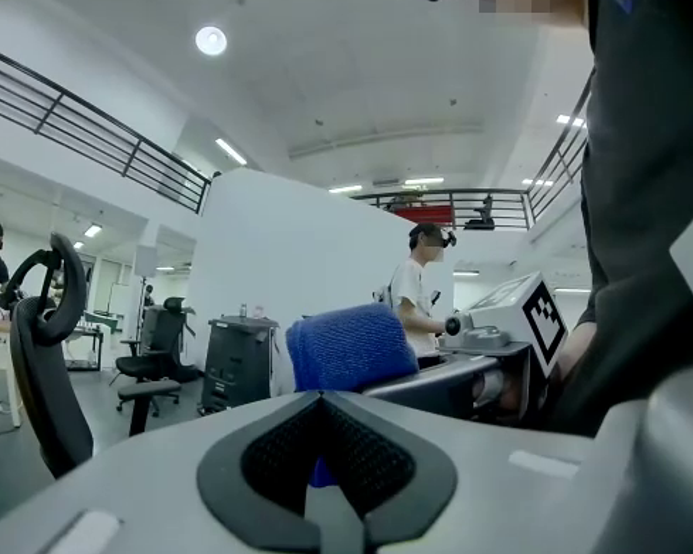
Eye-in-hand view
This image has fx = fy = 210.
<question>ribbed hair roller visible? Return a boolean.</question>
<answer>False</answer>
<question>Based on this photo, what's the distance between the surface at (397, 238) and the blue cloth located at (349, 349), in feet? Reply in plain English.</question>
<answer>The surface at (397, 238) and the blue cloth located at (349, 349) sit about 7.3 ft from each other.</answer>
